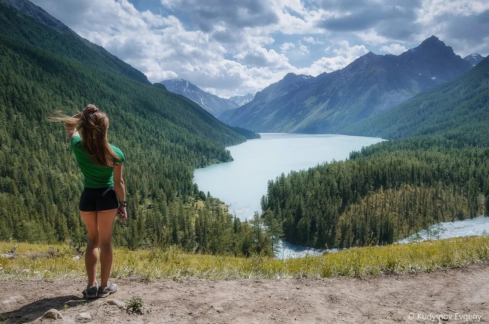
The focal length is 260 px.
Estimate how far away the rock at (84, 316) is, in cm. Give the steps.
Edge pixels: (76, 317), (91, 316)
Actual span: about 32.4 cm
Apparent span = sqrt((91 - 76)^2 + (317 - 316)^2) = 15 px
Depth = focal length * actual span / apparent span = 260 * 32.4 / 15 = 561.6 cm
